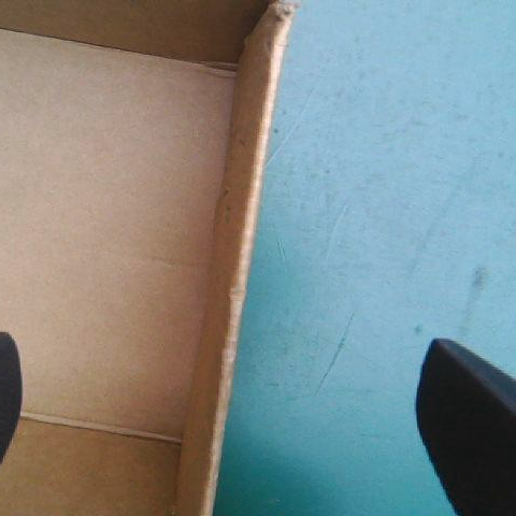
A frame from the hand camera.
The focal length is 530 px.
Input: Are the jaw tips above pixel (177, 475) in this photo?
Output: Yes.
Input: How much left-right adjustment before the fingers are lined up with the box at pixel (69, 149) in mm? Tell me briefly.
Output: 70 millimetres left.
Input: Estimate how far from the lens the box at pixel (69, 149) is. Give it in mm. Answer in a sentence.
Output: It's roughly 250 millimetres from the lens.
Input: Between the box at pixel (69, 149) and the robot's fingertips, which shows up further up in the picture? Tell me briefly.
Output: The box at pixel (69, 149) is further up in the picture.
